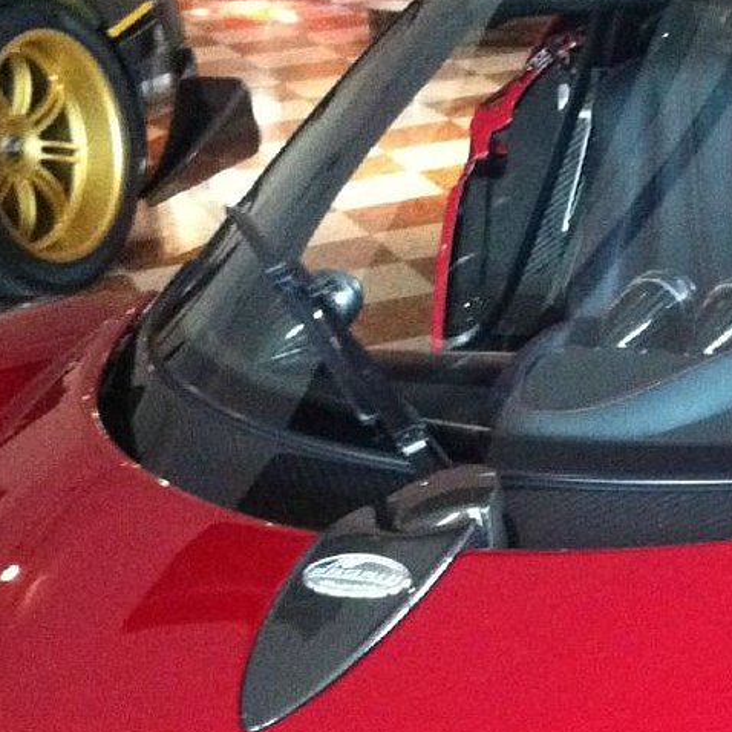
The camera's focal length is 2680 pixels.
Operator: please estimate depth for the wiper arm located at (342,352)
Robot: 2582 mm
